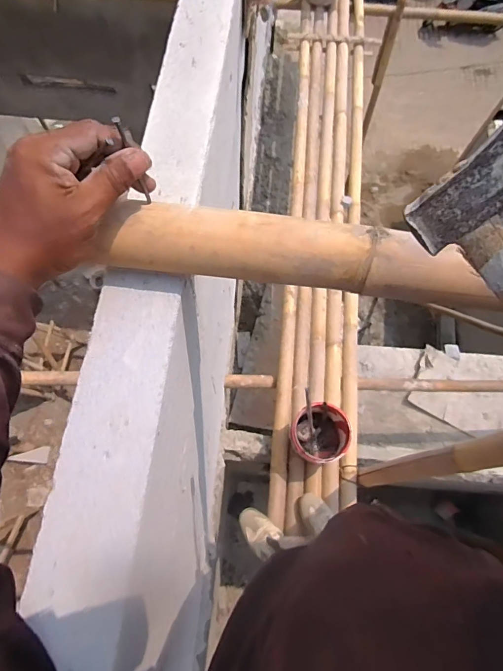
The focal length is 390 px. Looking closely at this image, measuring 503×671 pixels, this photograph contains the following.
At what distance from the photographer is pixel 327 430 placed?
1.395 m

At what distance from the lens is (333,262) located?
1.062ft

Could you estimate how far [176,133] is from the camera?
43.5 cm

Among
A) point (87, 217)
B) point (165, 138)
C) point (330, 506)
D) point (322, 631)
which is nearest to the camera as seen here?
point (322, 631)

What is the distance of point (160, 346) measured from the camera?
34.8 cm

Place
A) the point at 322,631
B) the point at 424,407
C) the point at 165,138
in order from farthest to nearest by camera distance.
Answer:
the point at 424,407, the point at 165,138, the point at 322,631

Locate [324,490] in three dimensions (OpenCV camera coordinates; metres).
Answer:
(0.249, 0.526, 1.338)

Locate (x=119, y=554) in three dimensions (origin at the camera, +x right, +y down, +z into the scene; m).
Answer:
(-0.098, 0.162, 0.290)

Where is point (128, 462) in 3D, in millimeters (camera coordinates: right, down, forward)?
(-98, 101, 314)

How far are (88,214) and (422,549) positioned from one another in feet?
1.308

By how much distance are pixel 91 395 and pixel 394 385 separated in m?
1.453

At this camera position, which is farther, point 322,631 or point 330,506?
point 330,506

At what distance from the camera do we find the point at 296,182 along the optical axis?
1.763 meters

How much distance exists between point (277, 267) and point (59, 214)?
16.7 centimetres

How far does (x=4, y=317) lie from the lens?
10.55 inches

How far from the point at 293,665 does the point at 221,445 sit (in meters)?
1.285

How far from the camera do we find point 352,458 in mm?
1379

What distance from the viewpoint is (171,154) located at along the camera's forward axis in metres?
0.424

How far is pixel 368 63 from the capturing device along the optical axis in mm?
2344

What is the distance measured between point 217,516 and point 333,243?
4.383 feet

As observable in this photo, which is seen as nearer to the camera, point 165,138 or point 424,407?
point 165,138

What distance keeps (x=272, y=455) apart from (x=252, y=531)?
24.9cm

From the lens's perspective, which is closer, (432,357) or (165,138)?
(165,138)
